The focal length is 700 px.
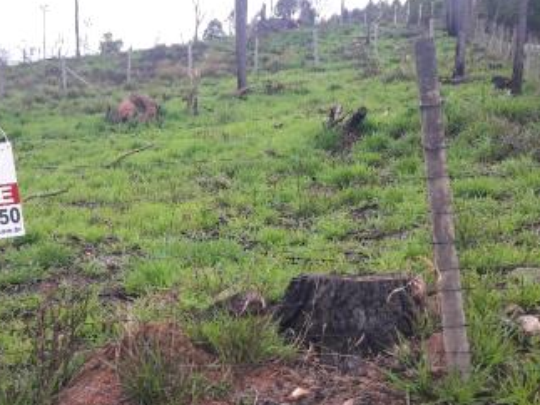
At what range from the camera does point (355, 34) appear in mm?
33652

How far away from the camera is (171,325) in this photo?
390cm

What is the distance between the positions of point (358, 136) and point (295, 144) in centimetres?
98

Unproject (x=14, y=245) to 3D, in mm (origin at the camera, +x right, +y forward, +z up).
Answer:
(-2504, 6674, -417)

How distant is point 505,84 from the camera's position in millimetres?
14851

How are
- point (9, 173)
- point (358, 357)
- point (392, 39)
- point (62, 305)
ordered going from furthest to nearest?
point (392, 39) → point (62, 305) → point (358, 357) → point (9, 173)

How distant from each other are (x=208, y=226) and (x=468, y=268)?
298cm

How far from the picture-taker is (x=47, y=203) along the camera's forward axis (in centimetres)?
859

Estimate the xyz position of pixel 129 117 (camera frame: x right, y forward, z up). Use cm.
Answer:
(-326, 1603, 196)

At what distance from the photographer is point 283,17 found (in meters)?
43.8

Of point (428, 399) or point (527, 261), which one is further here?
point (527, 261)

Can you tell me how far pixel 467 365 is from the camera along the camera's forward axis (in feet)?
11.1

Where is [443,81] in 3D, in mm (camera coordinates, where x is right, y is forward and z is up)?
(4206, 17402, 2949)

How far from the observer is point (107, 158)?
38.8 feet

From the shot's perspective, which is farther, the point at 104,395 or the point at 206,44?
the point at 206,44

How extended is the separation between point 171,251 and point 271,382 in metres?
2.75

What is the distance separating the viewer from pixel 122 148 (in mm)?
12643

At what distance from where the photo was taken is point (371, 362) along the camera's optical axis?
3.67 meters

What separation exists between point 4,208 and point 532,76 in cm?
1464

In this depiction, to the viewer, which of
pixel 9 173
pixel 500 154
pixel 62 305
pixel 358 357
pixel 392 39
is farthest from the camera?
pixel 392 39

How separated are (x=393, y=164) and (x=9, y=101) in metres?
15.8

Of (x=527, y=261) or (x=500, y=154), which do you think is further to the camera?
(x=500, y=154)

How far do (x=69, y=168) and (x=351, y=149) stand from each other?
14.9ft
